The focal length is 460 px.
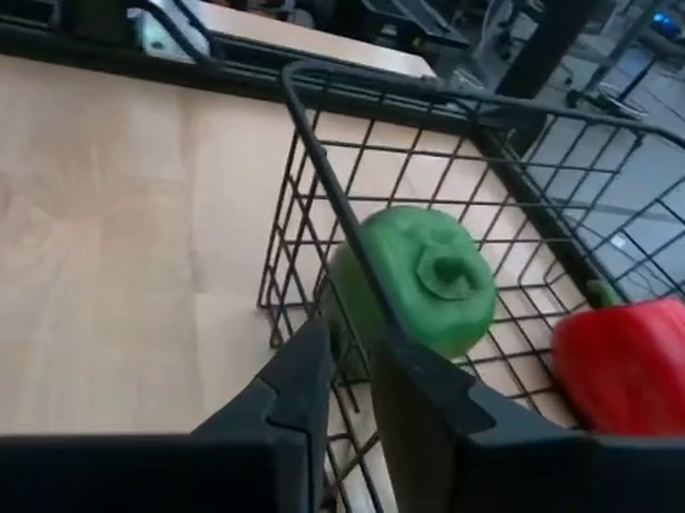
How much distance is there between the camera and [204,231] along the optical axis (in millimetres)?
272

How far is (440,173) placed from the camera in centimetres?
43.3

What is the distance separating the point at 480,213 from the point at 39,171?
0.332 metres

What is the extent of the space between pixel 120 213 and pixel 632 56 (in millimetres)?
4541

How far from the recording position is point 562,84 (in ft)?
12.503

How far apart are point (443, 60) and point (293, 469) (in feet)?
7.079

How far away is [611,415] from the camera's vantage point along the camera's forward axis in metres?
0.267

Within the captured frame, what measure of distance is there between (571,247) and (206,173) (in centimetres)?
29.6

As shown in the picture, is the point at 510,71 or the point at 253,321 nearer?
the point at 253,321

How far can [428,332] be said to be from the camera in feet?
0.645

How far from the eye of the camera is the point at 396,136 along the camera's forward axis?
0.449 metres

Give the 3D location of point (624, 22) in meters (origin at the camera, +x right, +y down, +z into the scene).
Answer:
(2.065, -1.729, 3.565)

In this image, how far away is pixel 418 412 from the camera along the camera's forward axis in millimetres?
73

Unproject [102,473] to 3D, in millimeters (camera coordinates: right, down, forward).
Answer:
(-18, 17, 34)

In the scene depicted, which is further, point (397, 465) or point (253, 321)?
point (253, 321)

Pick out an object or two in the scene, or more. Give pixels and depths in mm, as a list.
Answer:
- red pepper (640, 362): 255 mm
- green pepper (420, 291): 202 mm

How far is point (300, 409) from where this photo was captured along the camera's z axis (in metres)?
0.064

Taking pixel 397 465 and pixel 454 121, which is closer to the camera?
pixel 397 465
